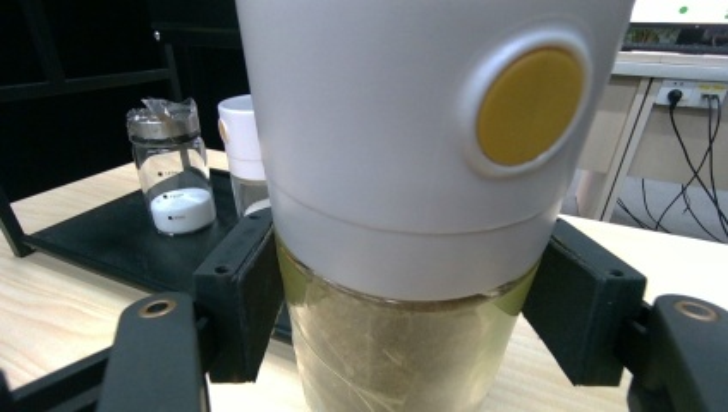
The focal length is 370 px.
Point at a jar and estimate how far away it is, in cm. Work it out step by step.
Position in the image: (162, 124)
Opposite edges: (157, 101), (188, 233)
Apparent size = √((188 − 157)² + (233 − 101)²) = 136 px
True size ≈ 11.8 cm
Depth = focal length × true size / apparent size = 370 × 11.8 / 136 = 32.1 cm
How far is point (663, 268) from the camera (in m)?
0.339
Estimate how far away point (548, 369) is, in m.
0.236
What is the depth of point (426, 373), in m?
0.065
